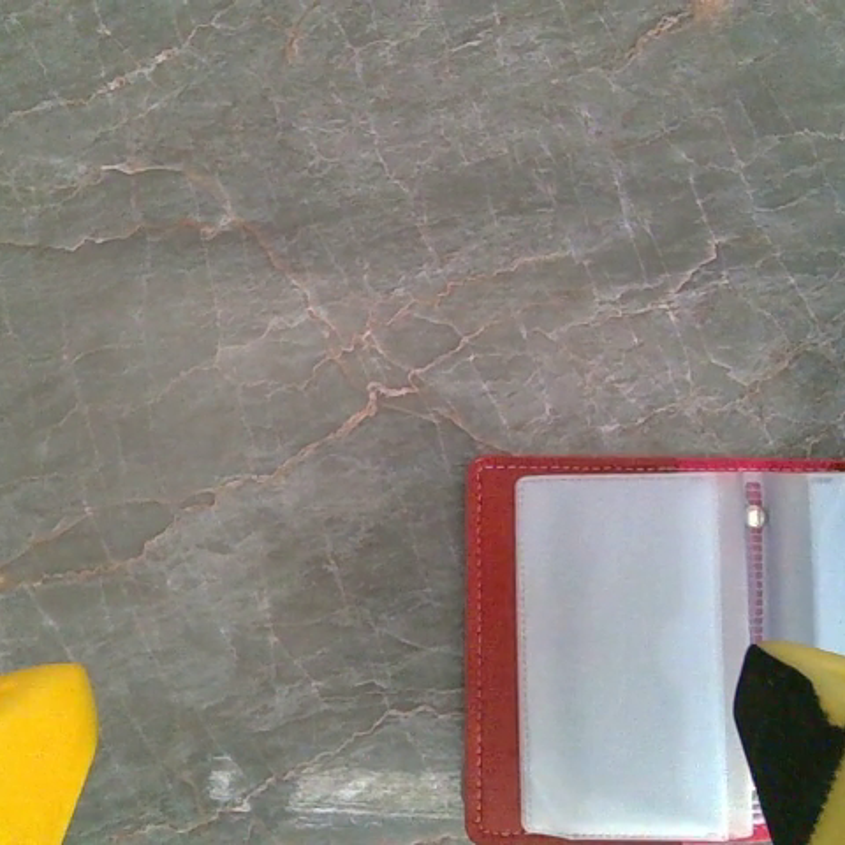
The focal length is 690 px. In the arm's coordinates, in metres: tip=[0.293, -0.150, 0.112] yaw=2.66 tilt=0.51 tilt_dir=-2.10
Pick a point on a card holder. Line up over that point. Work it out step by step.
Card holder: at (624, 652)
Going straight down, the gripper lands at: (406, 569)
Error right in the image ≈ 0.061 m
Error up in the image ≈ -0.024 m
Image right, in the arm's axes = (cos(yaw), sin(yaw)) = (cos(2.66), sin(2.66)) = (-0.886, 0.463)
Image up, in the arm's axes = (-sin(yaw), cos(yaw)) = (-0.463, -0.886)
Move = error right × image right + error up × image up = 0.061 × (-0.886, 0.463) + (-0.024) × (-0.463, -0.886) = (-0.043, 0.050) m
New position = tip + move = (0.293, -0.150) + (-0.043, 0.050) = (0.250, -0.100) m
Distance to move = √((-0.043)² + 0.050²) = 0.066 m
Lined up already (within 0.02 m)? 0.066 ≥ 0.02, so no
